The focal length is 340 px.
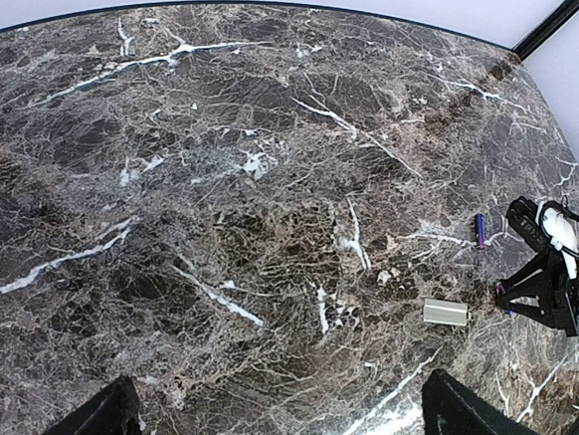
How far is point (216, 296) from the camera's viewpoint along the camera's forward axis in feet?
0.855

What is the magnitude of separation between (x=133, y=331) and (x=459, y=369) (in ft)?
1.028

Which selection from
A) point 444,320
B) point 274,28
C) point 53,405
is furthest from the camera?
point 274,28

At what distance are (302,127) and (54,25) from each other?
330 millimetres

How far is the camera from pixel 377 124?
376mm

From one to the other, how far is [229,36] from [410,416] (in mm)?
448

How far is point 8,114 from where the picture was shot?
0.249m

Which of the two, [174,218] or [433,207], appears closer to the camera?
[174,218]

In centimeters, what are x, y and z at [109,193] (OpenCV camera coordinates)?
(-15.1, -2.0, 26.0)

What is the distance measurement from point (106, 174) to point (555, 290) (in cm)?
42.6

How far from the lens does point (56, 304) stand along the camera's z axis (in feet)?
0.714

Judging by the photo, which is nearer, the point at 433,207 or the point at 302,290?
the point at 302,290

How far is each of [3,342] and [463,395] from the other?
0.987ft

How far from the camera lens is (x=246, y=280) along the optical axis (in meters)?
0.272

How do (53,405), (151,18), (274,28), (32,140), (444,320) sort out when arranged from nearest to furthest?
(53,405) < (32,140) < (444,320) < (151,18) < (274,28)

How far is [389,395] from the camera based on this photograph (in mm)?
274

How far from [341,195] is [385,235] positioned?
0.192ft

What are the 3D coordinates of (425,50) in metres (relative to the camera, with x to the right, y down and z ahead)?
(0.220, -0.267, 0.475)

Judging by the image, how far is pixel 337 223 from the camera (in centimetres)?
31.6

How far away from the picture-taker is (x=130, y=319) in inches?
9.20

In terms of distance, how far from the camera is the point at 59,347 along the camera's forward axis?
8.15 inches

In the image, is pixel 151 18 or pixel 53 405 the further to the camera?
pixel 151 18

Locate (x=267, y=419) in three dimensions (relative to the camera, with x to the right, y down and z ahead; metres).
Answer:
(-0.016, 0.160, 0.238)
